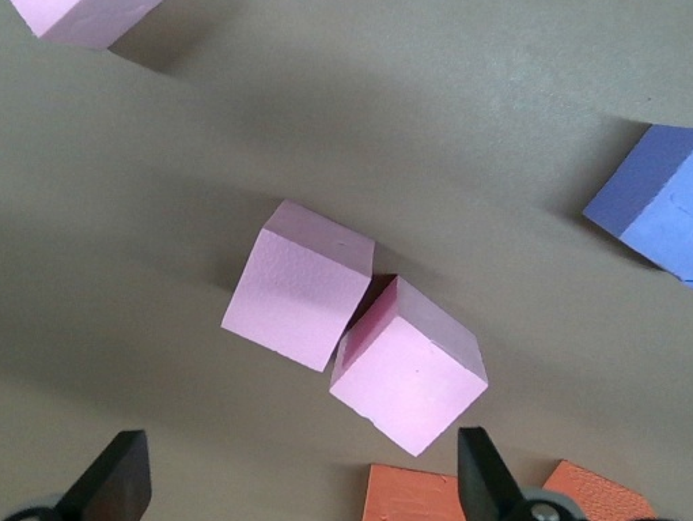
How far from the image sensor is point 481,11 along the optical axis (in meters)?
0.271

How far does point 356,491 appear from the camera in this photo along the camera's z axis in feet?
1.226

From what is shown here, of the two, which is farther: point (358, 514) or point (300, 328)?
point (358, 514)

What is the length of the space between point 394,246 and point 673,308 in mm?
165

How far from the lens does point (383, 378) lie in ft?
0.907

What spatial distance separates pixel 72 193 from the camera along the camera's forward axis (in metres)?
0.329

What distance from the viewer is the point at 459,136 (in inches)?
11.47

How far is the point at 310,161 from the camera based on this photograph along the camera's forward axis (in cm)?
30.5

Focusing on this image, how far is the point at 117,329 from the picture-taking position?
35.6cm

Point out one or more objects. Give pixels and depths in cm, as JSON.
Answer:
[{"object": "purple block", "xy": [685, 212], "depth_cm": 23.5}]

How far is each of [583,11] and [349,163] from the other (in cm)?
14.5

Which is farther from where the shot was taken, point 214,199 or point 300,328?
point 214,199

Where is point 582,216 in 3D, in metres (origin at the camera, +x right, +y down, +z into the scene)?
(0.133, -0.025, 0.297)

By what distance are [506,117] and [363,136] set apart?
0.259 ft

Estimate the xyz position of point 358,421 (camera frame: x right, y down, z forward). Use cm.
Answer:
(0.8, 10.7, 35.6)

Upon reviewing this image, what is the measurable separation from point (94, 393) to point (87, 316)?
6.1cm

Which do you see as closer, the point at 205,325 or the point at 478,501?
the point at 478,501

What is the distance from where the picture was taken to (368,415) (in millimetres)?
284
